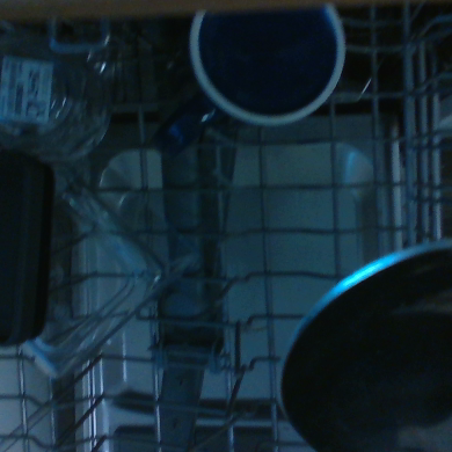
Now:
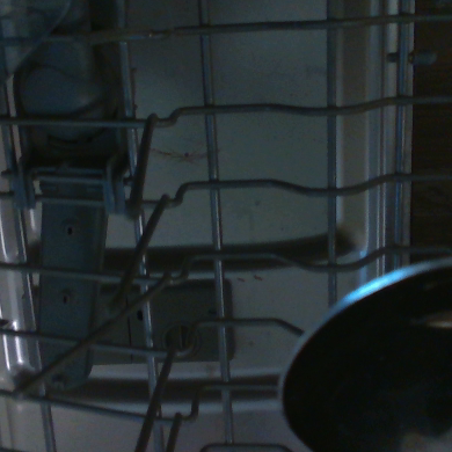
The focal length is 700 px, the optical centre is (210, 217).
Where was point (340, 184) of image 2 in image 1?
hidden
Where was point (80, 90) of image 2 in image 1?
[196, 305]
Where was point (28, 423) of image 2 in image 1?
out of view
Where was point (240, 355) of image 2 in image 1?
out of view
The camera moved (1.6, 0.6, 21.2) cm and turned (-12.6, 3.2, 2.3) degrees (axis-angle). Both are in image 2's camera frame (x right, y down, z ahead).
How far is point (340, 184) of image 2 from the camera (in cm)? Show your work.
In image 1: hidden, so can't triangulate
Depth by eye ~ 66.3 cm
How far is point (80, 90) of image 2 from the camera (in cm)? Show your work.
In image 1: (196, 305)
Lens distortion: small
With the camera's turn undone = (196, 305) rotated by (12.6, -3.2, -2.3) degrees = (157, 152)
Parallax in x = 157 - 80 = 77 px
Pixels from centre = 157 - 210 = -53 px
Depth = (focal length * move right - pixels from centre * move ahead) / parallax = (700 * 1.6 - (-53) * 21.2) / 77 = (1120 - (-1123.6)) / 77 = 2243.6 / 77 = 29.1 cm
